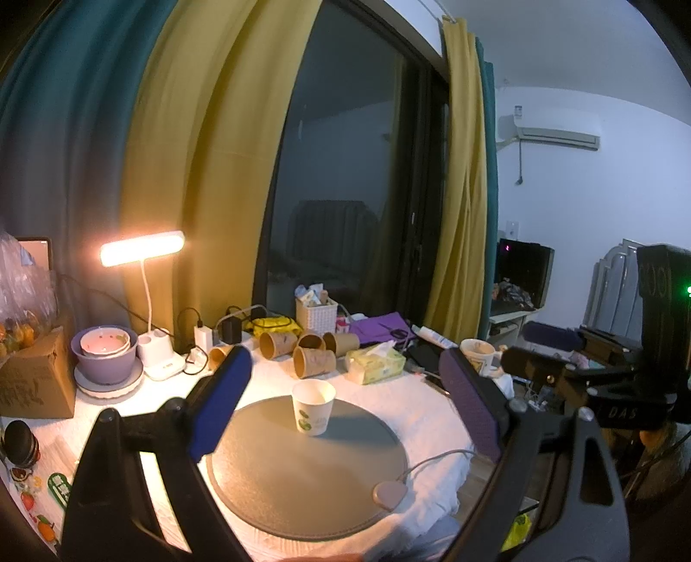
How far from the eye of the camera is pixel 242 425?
0.383 m

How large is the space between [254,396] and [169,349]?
0.775 ft

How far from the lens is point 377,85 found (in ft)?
3.222

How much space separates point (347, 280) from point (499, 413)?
1.086m

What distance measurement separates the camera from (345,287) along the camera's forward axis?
114.9cm

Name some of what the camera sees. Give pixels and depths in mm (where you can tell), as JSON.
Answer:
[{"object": "tissue pack", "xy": [376, 368], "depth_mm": 572}, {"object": "purple bowl", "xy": [106, 362]}, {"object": "round grey mat", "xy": [302, 476], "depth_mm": 300}, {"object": "lit desk lamp", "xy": [142, 253], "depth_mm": 340}, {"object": "white paper cup", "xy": [313, 407], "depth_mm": 368}]

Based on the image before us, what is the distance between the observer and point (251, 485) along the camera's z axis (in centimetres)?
26.3

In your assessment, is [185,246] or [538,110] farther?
[538,110]

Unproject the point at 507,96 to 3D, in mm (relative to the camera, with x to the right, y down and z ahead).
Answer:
(1500, -1679, 1625)

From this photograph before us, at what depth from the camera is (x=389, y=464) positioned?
1.097 ft

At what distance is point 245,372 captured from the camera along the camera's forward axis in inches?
4.04

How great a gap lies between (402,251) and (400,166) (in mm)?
453

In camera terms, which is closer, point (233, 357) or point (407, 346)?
point (233, 357)

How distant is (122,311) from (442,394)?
746 mm

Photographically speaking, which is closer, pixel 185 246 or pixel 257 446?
pixel 257 446

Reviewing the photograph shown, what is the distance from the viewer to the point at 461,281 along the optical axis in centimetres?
121.9

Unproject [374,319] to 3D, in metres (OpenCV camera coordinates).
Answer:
(0.103, 0.128, 0.866)

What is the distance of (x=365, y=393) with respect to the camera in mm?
535
